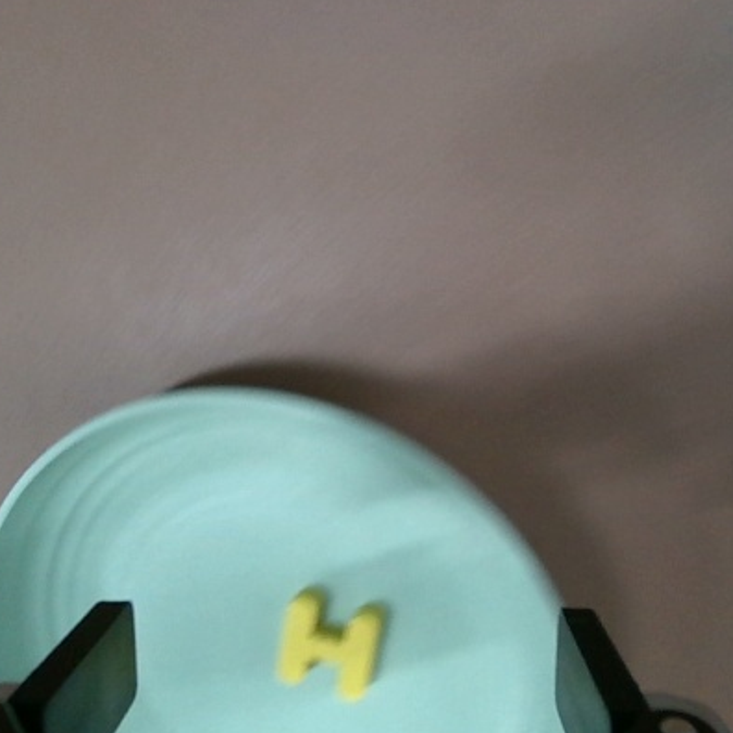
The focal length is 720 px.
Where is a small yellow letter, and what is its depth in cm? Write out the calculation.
Position in the image: (310, 643)
Opposite edges: (283, 630), (376, 656)
Span in pixels = sqrt((376 - 283)^2 + (656 - 630)^2) = 97 px
Physical span ≈ 3.1 cm
Distance = focal length * physical span / span in pixels = 720 * 3.1 / 97 = 23.0 cm
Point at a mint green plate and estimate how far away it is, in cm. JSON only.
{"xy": [198, 504], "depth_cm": 23.4}
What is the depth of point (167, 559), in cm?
24.2
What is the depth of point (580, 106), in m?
0.193
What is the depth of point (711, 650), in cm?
22.0
